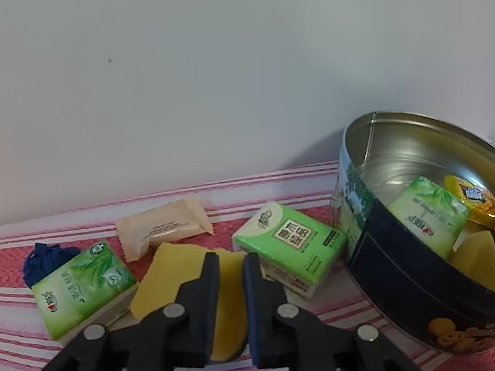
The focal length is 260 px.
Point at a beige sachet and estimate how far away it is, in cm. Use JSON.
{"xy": [162, 228], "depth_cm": 20.9}
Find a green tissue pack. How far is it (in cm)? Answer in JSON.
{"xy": [84, 286], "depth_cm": 15.2}
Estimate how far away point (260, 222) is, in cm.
19.8
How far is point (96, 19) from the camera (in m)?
0.150
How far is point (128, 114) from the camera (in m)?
0.212
